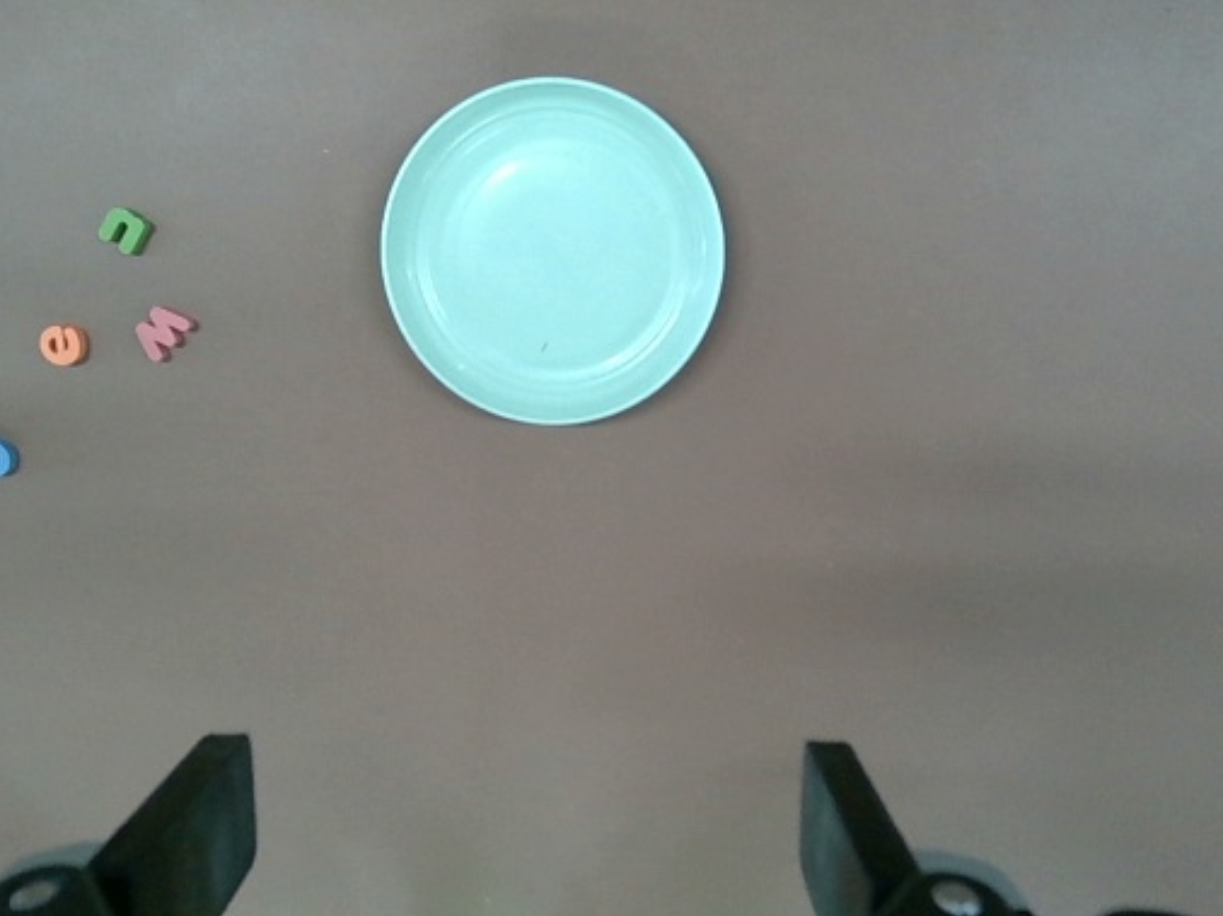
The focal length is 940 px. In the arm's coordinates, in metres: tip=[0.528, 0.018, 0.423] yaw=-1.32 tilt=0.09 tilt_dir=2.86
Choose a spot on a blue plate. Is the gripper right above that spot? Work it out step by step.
Blue plate: pixel (552, 223)
Where the gripper would land: (606, 387)
Offset right in the image ≈ -0.031 m
Offset up in the image ≈ 0.098 m
Image right, in the arm's axes = (cos(yaw), sin(yaw)) = (cos(-1.32), sin(-1.32)) = (0.248, -0.969)
Image up, in the arm's axes = (-sin(yaw), cos(yaw)) = (0.969, 0.248)
Move = offset right × image right + offset up × image up = -0.031 × (0.248, -0.969) + 0.098 × (0.969, 0.248) = (0.087, 0.054) m
Target = tip + move = (0.528, 0.018) + (0.087, 0.054) = (0.615, 0.072) m
Length of the move = √(0.087² + 0.054²) = 0.102 m
Lined up (within 0.02 m)? 0.102 ≥ 0.02, so no
